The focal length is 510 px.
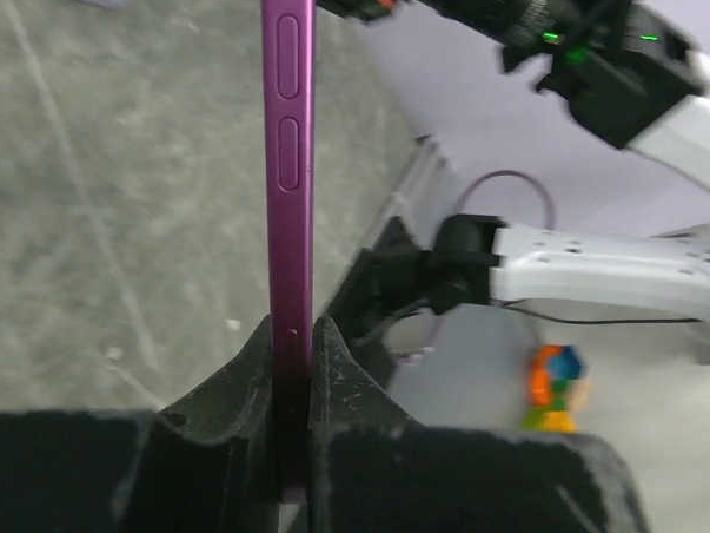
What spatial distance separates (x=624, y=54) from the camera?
30.0cm

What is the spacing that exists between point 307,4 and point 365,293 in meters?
0.485

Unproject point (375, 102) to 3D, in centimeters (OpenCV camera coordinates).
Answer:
(2.5, -21.5, 66.8)

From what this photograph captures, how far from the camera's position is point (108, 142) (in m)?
0.358

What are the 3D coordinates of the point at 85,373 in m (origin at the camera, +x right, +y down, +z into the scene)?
(-0.175, 0.069, 0.318)

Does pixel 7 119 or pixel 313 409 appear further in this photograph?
pixel 7 119

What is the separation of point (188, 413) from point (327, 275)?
455mm

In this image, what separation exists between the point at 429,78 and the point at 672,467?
1239 millimetres

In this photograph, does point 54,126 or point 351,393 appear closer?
point 351,393

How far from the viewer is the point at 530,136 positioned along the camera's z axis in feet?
2.352

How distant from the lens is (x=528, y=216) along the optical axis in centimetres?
80.5

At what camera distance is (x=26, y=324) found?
29.5 cm

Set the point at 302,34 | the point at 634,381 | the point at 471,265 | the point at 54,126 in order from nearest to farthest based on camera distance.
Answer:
the point at 302,34
the point at 54,126
the point at 471,265
the point at 634,381

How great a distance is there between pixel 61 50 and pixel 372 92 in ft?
1.333

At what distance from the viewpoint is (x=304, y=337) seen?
3.80 inches

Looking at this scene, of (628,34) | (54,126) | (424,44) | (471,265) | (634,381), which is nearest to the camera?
(628,34)

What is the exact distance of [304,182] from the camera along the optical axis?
0.280 feet

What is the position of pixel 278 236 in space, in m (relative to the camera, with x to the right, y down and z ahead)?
(-0.014, -0.005, 0.089)

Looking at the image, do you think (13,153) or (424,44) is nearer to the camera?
(13,153)

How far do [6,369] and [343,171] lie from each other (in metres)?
0.393

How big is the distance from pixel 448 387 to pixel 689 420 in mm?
845

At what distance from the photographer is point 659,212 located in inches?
28.38

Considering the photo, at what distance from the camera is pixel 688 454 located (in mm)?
1295
